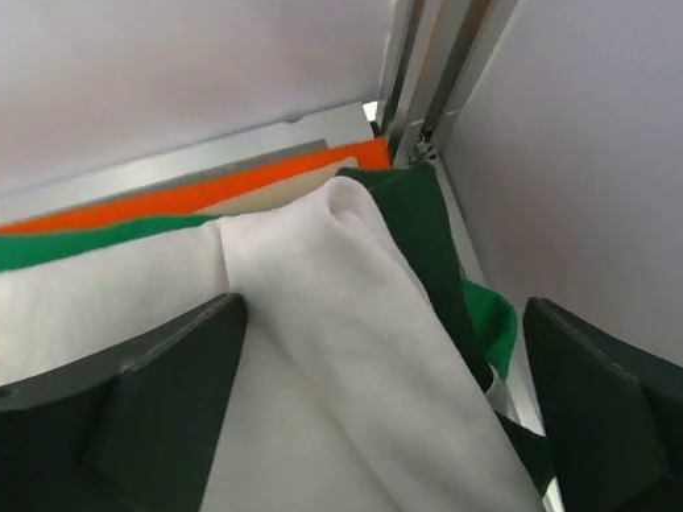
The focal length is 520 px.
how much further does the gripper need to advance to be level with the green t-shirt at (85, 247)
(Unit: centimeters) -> 1.7cm
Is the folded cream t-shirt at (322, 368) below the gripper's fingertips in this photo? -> yes
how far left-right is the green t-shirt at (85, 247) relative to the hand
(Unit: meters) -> 0.089m to the left
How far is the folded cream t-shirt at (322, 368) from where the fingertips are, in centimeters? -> 2.4cm
